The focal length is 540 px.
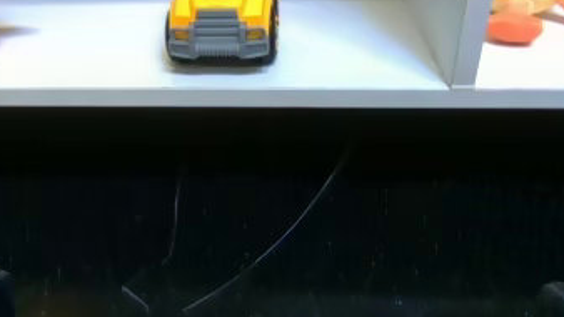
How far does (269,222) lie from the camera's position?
0.346 meters

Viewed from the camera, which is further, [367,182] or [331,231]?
[367,182]

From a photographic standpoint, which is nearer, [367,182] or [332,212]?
[332,212]

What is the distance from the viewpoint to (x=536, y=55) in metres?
0.322

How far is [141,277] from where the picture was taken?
30.6 centimetres

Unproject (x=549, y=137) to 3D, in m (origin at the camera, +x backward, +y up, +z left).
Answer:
(-0.427, 0.016, -0.203)

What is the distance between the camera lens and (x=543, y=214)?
1.163 feet

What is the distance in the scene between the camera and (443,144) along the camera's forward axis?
42.0cm

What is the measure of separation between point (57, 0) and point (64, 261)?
0.216m

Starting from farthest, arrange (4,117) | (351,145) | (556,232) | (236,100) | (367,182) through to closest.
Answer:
1. (4,117)
2. (351,145)
3. (367,182)
4. (556,232)
5. (236,100)

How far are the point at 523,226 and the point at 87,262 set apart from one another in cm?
26.6

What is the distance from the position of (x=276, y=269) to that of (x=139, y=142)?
0.561 ft

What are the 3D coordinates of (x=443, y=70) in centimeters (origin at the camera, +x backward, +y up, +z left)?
(-30.3, 4.8, -8.8)

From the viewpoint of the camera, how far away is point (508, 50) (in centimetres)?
32.8

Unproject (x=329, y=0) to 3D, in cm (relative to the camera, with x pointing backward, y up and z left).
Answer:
(-40.5, 11.8, -3.5)

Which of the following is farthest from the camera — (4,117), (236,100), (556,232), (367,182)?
(4,117)

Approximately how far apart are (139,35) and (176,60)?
0.167 feet

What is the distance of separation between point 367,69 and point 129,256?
0.178 metres

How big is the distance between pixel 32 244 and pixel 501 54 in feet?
1.002

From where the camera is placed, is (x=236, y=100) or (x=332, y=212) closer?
(x=236, y=100)

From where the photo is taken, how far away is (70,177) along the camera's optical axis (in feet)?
1.256

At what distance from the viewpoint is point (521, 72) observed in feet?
1.003

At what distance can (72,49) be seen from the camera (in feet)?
1.109
